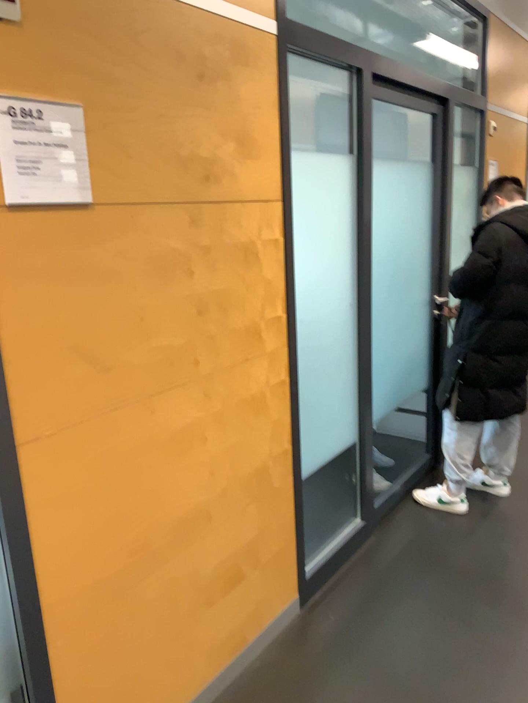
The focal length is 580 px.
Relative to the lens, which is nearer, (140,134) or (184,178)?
(140,134)

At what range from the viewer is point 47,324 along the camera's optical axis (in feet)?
4.23

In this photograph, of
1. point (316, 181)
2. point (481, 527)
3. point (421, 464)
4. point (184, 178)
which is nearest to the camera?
point (184, 178)

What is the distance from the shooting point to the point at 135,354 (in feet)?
4.97

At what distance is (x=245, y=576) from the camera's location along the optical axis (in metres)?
2.04

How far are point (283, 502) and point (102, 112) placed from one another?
4.84 ft

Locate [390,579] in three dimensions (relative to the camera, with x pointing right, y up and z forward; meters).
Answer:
(0.53, -0.98, 2.44)

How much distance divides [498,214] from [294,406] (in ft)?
4.66

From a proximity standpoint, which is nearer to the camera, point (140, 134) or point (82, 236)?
point (82, 236)

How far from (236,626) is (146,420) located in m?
0.92

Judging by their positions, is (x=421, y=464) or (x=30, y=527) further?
(x=421, y=464)

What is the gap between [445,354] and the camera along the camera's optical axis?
3.03 meters

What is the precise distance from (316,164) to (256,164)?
39cm

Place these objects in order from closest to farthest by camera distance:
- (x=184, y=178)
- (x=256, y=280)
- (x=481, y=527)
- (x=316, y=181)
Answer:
1. (x=184, y=178)
2. (x=256, y=280)
3. (x=316, y=181)
4. (x=481, y=527)

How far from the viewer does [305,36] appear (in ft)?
6.70

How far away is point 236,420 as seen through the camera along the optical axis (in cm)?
190

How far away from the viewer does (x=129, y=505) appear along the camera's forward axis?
1.55 metres

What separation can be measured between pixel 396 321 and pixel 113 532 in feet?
6.69

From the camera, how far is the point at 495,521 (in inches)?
113

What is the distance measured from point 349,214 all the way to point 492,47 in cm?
255

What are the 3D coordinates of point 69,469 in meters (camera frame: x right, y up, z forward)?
(-0.46, -0.30, 1.38)

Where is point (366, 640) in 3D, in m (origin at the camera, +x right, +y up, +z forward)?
(0.37, -1.07, 2.11)

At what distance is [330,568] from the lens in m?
2.51
